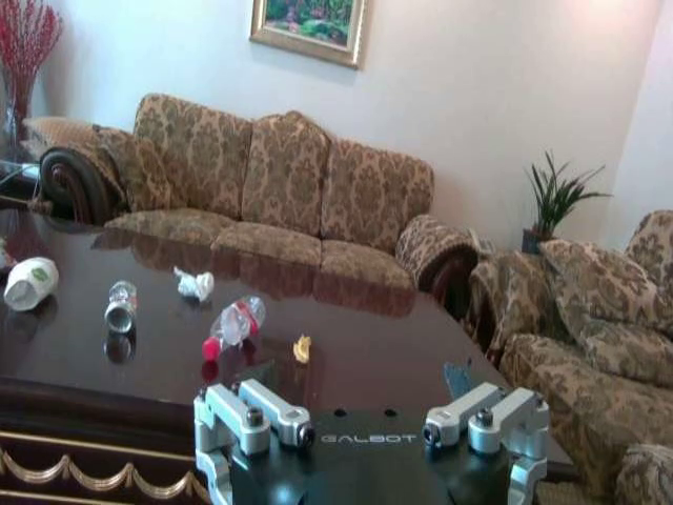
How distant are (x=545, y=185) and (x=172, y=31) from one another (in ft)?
9.744

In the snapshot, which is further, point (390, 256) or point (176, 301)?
point (390, 256)

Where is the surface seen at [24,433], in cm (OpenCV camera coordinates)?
(-56.2, 23.7, 60.1)

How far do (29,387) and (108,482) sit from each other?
191mm

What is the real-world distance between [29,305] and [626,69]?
3733 mm

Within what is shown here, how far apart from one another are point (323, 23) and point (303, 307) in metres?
2.025

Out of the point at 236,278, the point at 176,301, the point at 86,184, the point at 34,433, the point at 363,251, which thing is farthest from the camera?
the point at 363,251

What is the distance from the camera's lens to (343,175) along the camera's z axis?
2.379 metres

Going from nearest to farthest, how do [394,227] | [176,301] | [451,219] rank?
[176,301], [394,227], [451,219]

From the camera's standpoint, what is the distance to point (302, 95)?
259.8cm

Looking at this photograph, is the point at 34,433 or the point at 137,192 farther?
the point at 137,192

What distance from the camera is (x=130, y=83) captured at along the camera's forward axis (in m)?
2.505

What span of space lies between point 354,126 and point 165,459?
90.90 inches

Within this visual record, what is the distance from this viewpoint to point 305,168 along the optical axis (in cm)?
237.7

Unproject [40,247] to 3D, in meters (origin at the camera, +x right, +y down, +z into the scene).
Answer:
(-0.936, -0.019, 1.053)

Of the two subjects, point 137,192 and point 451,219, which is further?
point 451,219

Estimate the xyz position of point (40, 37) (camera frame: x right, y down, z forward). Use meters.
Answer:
(-2.060, -1.120, 2.328)

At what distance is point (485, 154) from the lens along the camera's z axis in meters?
2.741

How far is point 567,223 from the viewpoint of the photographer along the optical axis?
287.0 centimetres

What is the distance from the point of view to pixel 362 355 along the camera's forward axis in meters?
0.889

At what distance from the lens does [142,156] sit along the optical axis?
1.959 metres

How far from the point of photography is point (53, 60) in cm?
245.0

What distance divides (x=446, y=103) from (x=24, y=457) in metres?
2.739
